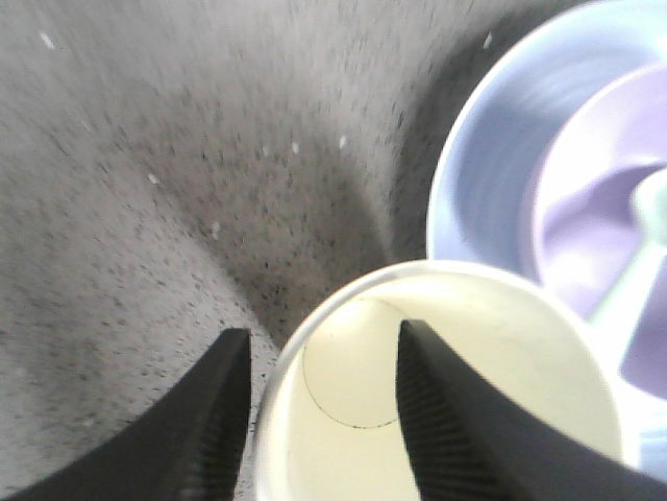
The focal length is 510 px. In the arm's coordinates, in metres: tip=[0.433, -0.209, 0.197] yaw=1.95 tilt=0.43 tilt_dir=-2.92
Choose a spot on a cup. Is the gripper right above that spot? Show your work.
Cup: pixel (327, 438)
Spot straight below the gripper: (298, 305)
Error right in the picture: about 0.012 m
Error up in the picture: about -0.053 m
Picture right, in the arm's axes = (cos(yaw), sin(yaw)) = (cos(1.95), sin(1.95)) = (-0.370, 0.929)
Picture up, in the arm's axes = (-sin(yaw), cos(yaw)) = (-0.929, -0.370)
Move = error right * picture right + error up * picture up = 0.012 * (-0.370, 0.929) + (-0.053) * (-0.929, -0.370) = (0.045, 0.031) m
Goal = tip + move = (0.433, -0.209) + (0.045, 0.031) = (0.478, -0.178) m
Length of the move = sqrt(0.045^2 + 0.031^2) = 0.055 m
Lined up (within 0.02 m)? 0.055 >= 0.02, so no
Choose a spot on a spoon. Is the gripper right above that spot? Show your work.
Spoon: pixel (617, 315)
Spot straight below the gripper: (298, 305)
Error right in the picture: about 0.113 m
Error up in the picture: about 0.003 m
Picture right, in the arm's axes = (cos(yaw), sin(yaw)) = (cos(1.95), sin(1.95)) = (-0.370, 0.929)
Picture up, in the arm's axes = (-sin(yaw), cos(yaw)) = (-0.929, -0.370)
Move = error right * picture right + error up * picture up = 0.113 * (-0.370, 0.929) + 0.003 * (-0.929, -0.370) = (-0.045, 0.104) m
Goal = tip + move = (0.433, -0.209) + (-0.045, 0.104) = (0.388, -0.105) m
Length of the move = sqrt((-0.045)^2 + 0.104^2) = 0.113 m
Lined up (within 0.02 m)? 0.113 >= 0.02, so no
